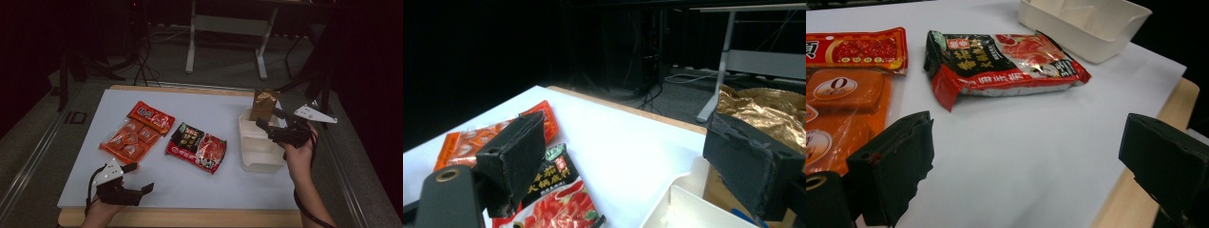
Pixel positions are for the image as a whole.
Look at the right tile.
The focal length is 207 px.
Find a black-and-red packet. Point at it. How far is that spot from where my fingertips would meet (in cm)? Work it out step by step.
Where the fingertips would meet: at (1026, 126), depth ≈ 11.2 cm
Black-and-red packet: at (1006, 59), depth ≈ 29.1 cm
Ahead = object depth − fingertip depth = 29.1 − 11.2 = 17.9 cm
Right of the fingertips ≈ -1.2 cm
Down from the fingertips ≈ -8.3 cm
Distance = √(ahead² + right² + down²) = √(17.9² + (-1.2)² + (-8.3)²) = 19.8 cm
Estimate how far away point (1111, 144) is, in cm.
24.1
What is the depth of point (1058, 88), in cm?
28.6
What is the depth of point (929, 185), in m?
0.168
